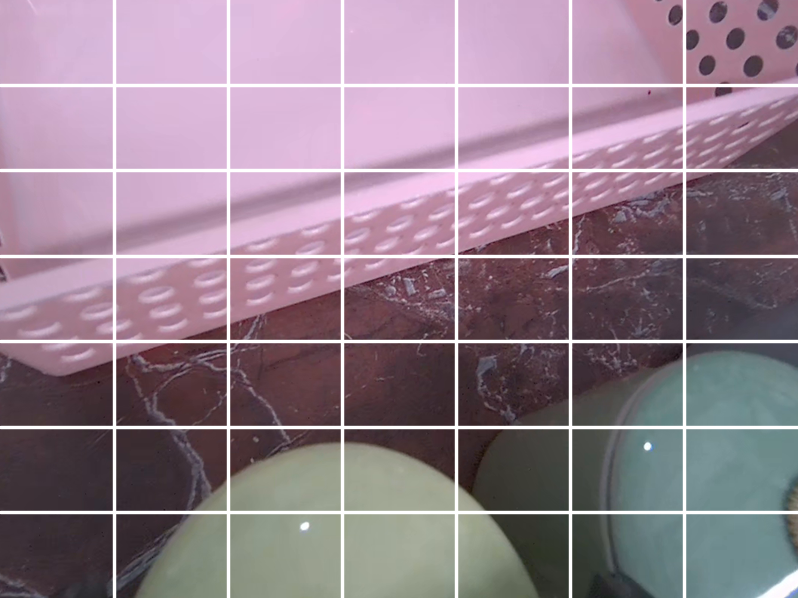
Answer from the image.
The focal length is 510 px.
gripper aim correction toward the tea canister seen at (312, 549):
0.2 inches to the left / 0.6 inches up
